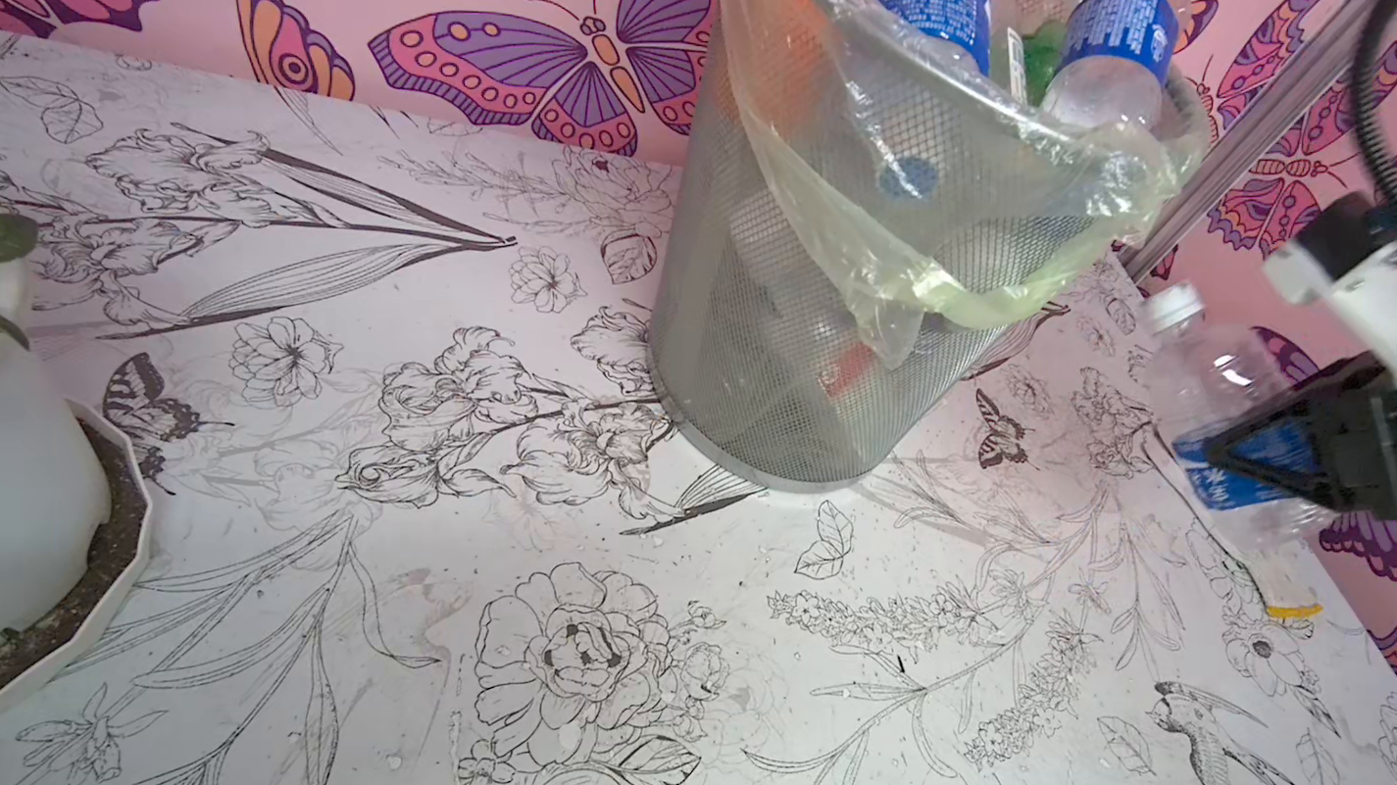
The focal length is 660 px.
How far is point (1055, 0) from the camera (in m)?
0.402
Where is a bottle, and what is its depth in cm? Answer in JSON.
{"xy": [1124, 25], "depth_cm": 32.2}
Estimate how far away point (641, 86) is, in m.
0.595
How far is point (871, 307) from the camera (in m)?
0.301
